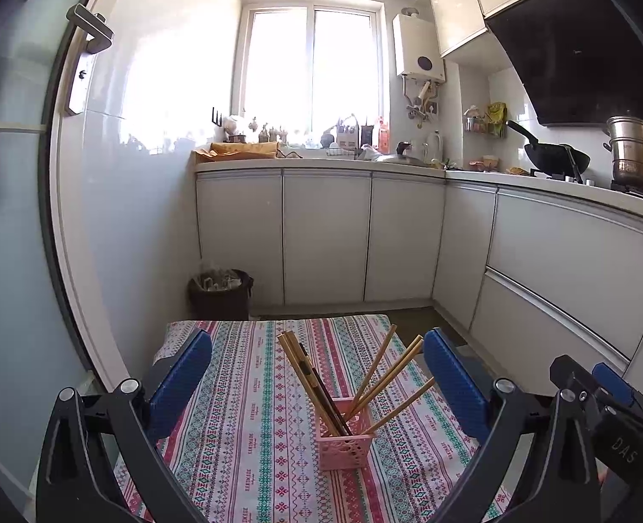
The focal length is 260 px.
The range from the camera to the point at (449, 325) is 120 cm.
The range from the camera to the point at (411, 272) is 131 cm.
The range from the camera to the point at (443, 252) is 124 cm.
